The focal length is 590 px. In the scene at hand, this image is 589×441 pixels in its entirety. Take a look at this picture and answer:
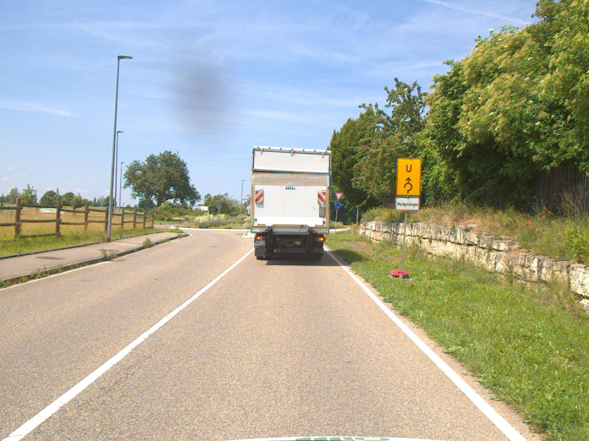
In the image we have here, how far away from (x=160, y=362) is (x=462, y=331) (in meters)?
3.90

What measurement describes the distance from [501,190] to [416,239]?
499 centimetres

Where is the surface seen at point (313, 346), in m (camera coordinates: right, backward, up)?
(0.24, -7.31, -1.48)

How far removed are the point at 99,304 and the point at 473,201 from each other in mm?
16291

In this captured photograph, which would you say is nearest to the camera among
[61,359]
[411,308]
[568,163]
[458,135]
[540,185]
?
[61,359]

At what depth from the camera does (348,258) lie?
22.2m

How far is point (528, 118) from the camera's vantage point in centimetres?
1513

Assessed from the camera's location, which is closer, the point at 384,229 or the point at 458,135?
the point at 458,135

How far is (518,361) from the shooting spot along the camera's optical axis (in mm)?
6366

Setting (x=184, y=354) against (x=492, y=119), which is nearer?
(x=184, y=354)

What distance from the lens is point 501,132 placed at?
15.6m

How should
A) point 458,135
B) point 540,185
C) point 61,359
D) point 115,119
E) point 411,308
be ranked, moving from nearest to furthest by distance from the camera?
point 61,359, point 411,308, point 540,185, point 458,135, point 115,119

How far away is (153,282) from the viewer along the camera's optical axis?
13728 millimetres

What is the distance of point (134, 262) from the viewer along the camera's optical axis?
63.1 ft

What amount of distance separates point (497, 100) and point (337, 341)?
10.1 meters

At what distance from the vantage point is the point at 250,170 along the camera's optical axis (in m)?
18.6

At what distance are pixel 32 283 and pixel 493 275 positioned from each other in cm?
1042

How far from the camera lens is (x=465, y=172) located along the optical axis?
72.6ft

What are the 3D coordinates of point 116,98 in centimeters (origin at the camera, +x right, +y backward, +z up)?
(-809, -2725, 530)

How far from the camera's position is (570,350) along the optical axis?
7.22m

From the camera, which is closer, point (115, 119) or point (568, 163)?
point (568, 163)

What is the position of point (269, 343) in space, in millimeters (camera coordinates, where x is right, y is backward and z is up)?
(-313, -7415, -1461)

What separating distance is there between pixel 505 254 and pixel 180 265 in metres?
9.68
